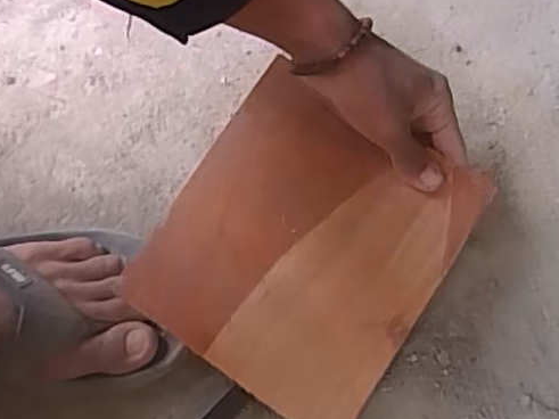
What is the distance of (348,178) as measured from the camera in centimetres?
44.8

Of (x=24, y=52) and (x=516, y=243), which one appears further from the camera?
(x=24, y=52)

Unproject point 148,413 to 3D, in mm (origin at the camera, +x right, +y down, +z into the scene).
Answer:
(-88, 138, 466)

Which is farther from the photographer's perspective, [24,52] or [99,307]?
[24,52]

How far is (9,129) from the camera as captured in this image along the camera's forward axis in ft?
1.915

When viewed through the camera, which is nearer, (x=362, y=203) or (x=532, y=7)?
(x=362, y=203)

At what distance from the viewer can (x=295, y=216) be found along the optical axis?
1.482 feet

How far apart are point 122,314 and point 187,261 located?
0.201 ft

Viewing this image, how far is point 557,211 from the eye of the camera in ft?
1.618

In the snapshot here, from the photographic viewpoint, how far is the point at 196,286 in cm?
45.2

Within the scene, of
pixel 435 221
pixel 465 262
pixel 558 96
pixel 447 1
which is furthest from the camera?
pixel 447 1

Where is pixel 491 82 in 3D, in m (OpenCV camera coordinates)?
(0.180, -0.108, 0.550)

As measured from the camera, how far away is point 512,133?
52.6 centimetres

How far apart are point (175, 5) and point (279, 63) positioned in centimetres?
11.2

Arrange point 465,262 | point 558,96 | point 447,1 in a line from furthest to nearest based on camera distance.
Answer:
1. point 447,1
2. point 558,96
3. point 465,262

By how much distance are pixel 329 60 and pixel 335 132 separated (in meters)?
0.068

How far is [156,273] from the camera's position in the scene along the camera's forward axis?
1.507ft

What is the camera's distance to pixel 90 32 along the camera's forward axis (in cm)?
62.2

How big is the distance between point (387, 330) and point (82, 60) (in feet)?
1.203

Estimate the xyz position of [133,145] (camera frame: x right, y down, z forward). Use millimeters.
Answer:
(-119, -54, 563)

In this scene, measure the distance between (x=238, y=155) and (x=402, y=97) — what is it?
121mm

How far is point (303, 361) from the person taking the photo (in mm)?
445

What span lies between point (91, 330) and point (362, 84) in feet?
0.798
